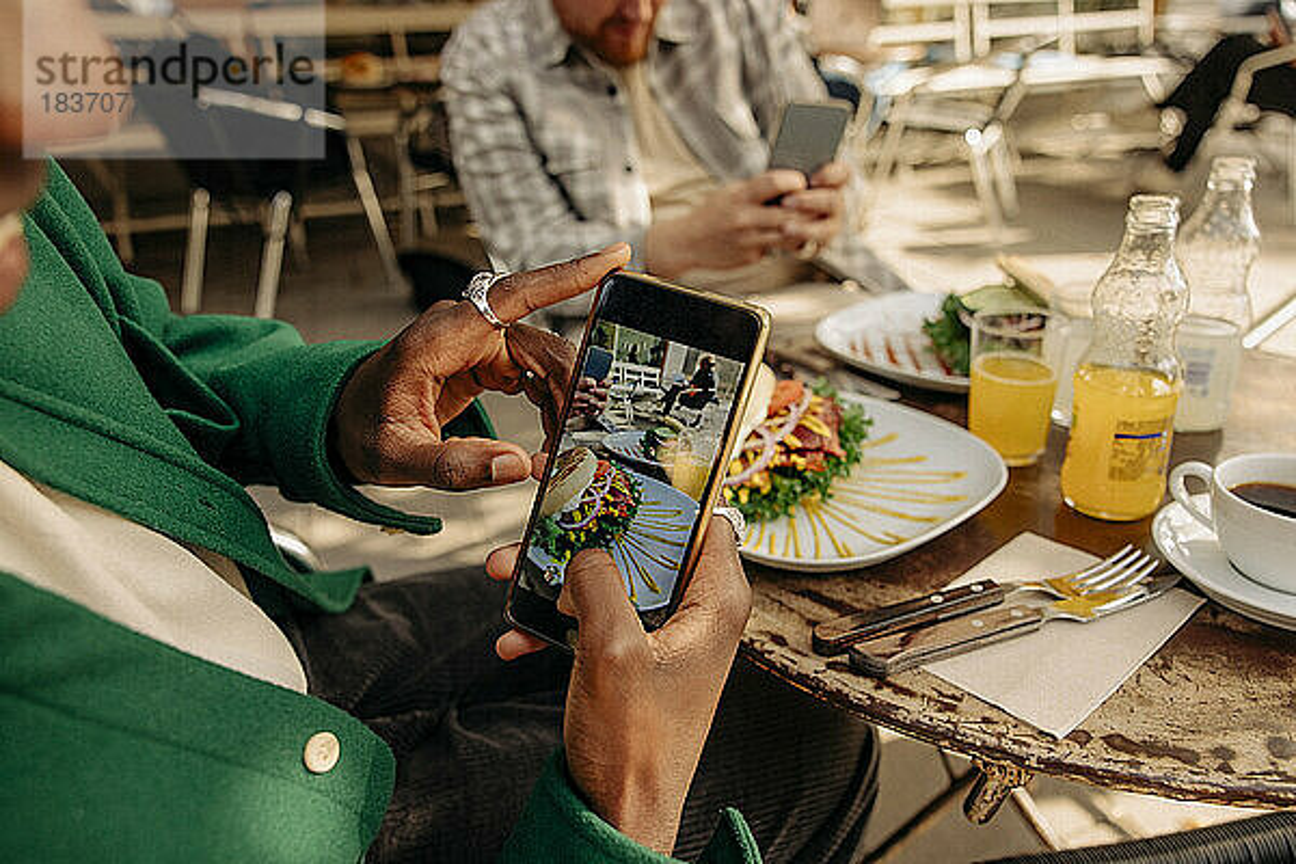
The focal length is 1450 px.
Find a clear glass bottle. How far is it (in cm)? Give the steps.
Position in the image: (1128, 372)
Edges: (1107, 515), (1154, 195)
Apparent size = sqrt((1154 - 1107)^2 + (515 - 195)^2) = 323 px
Physical size ≈ 17.7 cm
Depth = focal length * physical size / apparent size = 1450 * 17.7 / 323 = 79.5 cm
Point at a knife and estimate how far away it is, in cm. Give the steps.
Position in the image: (992, 629)
Edges: (854, 664), (1178, 577)
Apparent size = sqrt((1178 - 854)^2 + (664 - 577)^2) = 335 px
Physical size ≈ 15.9 cm
Depth = focal length * physical size / apparent size = 1450 * 15.9 / 335 = 68.8 cm
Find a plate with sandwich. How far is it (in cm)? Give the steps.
Position in the image: (852, 478)
Edges: (726, 480), (1007, 476)
Apparent size = sqrt((1007 - 726)^2 + (480 - 476)^2) = 281 px
Physical size ≈ 15.6 cm
Depth = focal length * physical size / apparent size = 1450 * 15.6 / 281 = 80.5 cm
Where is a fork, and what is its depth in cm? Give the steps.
Position in the image: (977, 601)
Edges: (813, 636), (1154, 562)
Apparent size = sqrt((1154 - 813)^2 + (636 - 562)^2) = 349 px
Physical size ≈ 17.0 cm
Depth = focal length * physical size / apparent size = 1450 * 17.0 / 349 = 70.6 cm
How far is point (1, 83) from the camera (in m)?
0.405
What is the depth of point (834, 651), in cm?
69.1
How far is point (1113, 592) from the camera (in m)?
0.723
